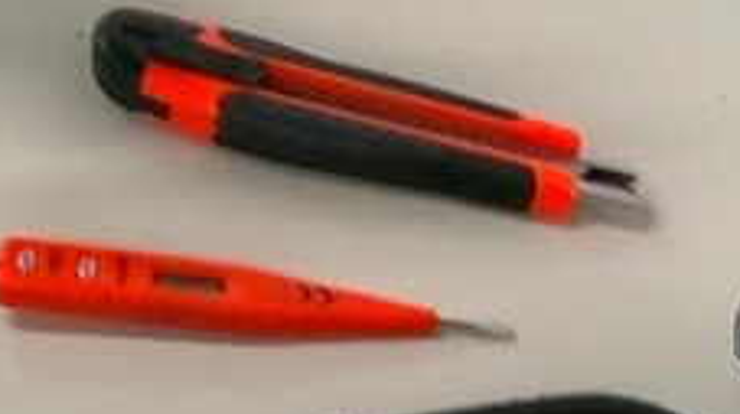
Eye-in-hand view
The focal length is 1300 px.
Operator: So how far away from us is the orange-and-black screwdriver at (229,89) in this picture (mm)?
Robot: 341 millimeters
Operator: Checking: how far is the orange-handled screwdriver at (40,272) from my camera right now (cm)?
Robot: 29.8 centimeters
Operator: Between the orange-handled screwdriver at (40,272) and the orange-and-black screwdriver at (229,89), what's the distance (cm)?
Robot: 7.7 centimeters
